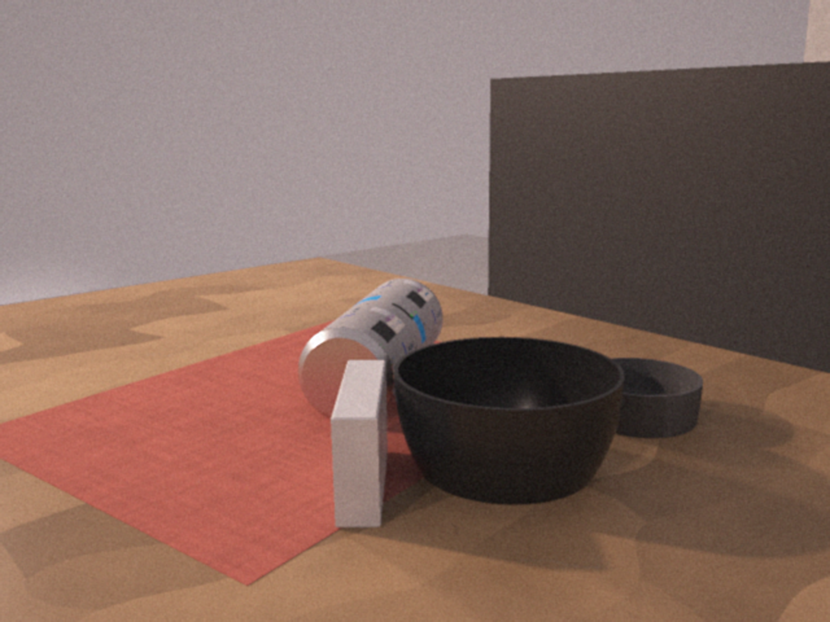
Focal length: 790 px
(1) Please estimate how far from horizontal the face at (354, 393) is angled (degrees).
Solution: 0 degrees
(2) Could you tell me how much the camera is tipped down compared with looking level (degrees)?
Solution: 14 degrees
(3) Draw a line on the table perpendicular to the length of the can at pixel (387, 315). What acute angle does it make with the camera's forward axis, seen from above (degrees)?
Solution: 76 degrees
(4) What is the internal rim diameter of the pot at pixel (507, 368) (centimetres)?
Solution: 10.0cm
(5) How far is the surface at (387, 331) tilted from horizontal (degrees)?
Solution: 41 degrees
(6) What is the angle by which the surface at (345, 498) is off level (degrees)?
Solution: 90 degrees
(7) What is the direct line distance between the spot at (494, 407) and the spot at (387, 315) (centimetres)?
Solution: 8.1cm
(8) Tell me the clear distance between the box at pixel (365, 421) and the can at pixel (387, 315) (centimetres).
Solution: 2.6cm
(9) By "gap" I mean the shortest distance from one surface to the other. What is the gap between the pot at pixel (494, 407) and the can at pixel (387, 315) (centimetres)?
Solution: 1.8cm
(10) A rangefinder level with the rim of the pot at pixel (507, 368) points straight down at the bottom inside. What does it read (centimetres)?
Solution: 4.5cm
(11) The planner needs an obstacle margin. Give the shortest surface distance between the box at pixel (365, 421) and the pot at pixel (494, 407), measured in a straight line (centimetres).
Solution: 0.4cm
